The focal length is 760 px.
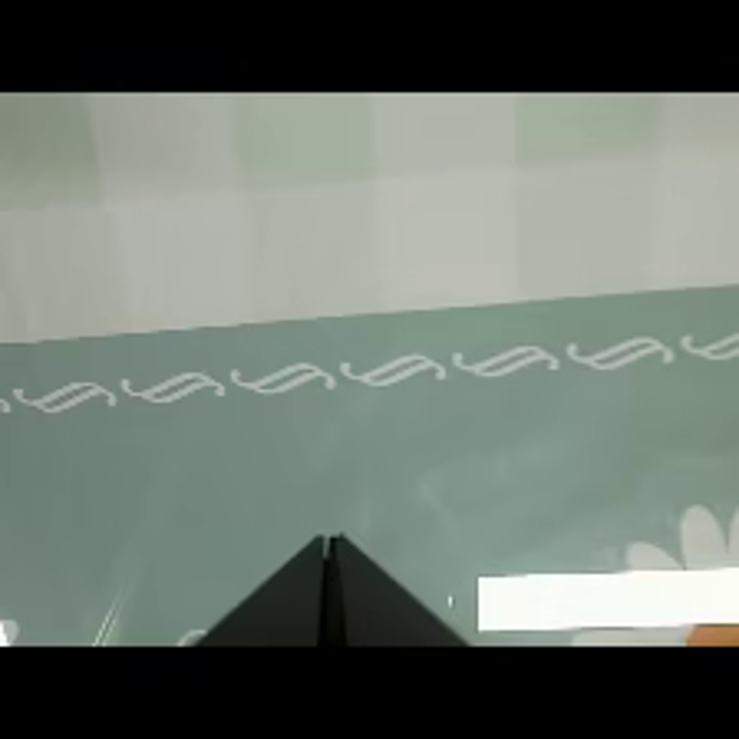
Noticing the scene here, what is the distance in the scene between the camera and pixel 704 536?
27.7cm

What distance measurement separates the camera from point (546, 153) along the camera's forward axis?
0.754 ft

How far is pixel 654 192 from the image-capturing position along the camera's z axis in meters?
0.23

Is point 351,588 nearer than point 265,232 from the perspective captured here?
Yes

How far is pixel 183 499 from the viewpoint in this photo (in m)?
0.27

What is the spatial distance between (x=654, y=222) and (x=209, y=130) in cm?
14.1

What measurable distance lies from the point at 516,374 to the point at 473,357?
0.63 inches

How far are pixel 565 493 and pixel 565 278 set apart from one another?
7.8 cm

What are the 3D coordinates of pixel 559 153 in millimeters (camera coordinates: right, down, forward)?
(72, -78, 230)

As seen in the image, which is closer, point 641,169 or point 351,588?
point 351,588

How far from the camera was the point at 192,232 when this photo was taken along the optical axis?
0.783 feet

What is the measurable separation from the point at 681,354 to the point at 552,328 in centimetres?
4.5

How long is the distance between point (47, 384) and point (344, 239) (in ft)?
0.37

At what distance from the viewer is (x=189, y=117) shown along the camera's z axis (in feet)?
0.74

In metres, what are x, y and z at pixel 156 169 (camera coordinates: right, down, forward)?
(-0.050, -0.074, 0.232)

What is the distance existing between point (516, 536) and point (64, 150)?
0.659 ft

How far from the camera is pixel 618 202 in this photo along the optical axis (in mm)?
235

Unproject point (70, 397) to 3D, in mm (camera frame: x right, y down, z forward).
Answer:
(-86, -4, 259)

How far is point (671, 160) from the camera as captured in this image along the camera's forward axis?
0.23 metres

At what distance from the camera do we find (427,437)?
264 mm
